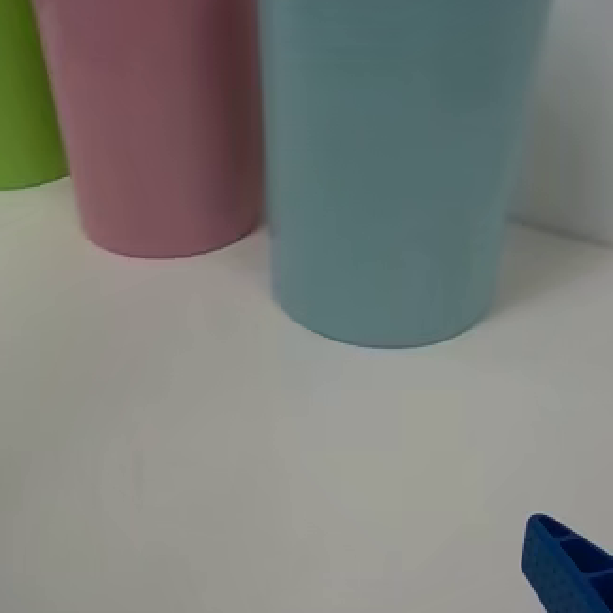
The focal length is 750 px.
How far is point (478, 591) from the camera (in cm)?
32.0
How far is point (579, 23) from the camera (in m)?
0.48
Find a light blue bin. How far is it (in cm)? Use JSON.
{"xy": [404, 121], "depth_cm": 37.0}
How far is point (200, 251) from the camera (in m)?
0.55
